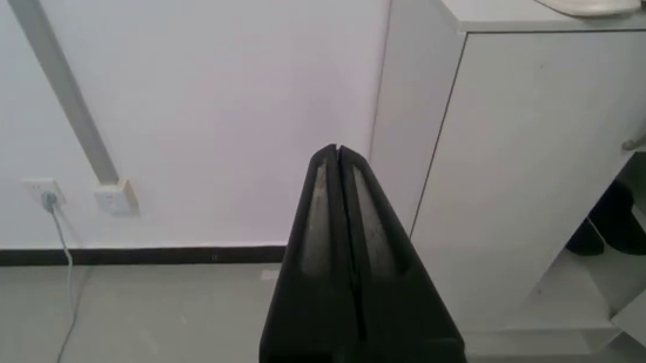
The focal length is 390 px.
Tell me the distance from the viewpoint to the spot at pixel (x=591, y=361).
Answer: 80.4 cm
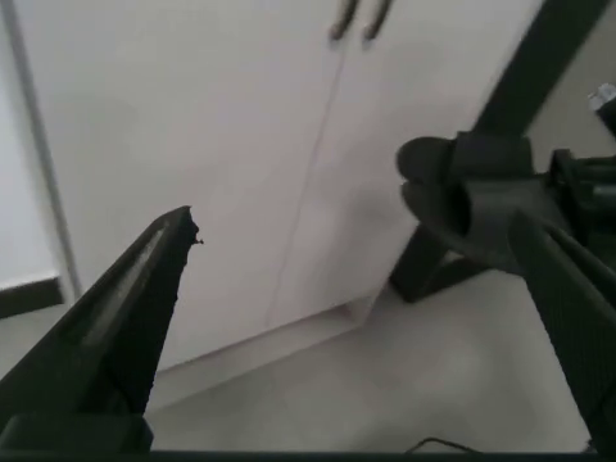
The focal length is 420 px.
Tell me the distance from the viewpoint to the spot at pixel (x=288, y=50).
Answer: 29.8 cm
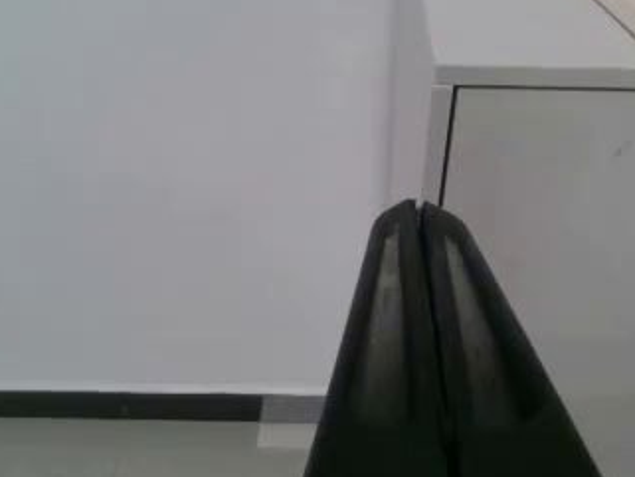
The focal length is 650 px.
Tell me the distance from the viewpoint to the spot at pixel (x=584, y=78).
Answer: 23.8 cm
